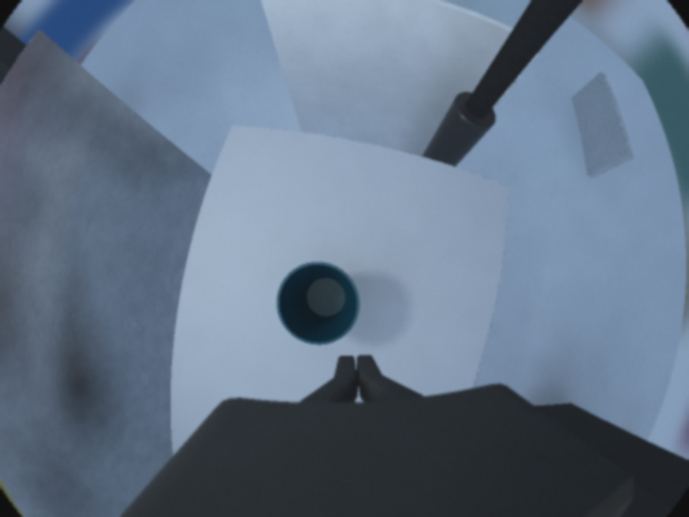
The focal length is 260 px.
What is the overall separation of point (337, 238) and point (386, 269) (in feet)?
0.286

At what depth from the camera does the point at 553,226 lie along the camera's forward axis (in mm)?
1197

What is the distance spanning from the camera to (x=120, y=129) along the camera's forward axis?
347 millimetres

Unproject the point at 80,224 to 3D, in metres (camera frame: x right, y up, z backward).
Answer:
(-0.524, 0.068, -0.312)

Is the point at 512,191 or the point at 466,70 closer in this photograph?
the point at 466,70

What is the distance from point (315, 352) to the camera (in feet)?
1.207

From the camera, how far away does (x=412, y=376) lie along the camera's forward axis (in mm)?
362

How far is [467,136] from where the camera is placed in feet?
1.368

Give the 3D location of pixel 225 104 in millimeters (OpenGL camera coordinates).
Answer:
(-747, 966, -1290)

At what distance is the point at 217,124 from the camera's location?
127.7cm

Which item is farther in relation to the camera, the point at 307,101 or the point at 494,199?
the point at 307,101

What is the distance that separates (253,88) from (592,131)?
244.9 centimetres

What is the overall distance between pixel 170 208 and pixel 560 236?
6.312 ft

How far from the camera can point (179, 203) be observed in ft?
2.116

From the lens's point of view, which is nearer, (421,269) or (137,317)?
(421,269)

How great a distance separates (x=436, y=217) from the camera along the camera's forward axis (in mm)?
383

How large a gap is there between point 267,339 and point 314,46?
60.5 cm
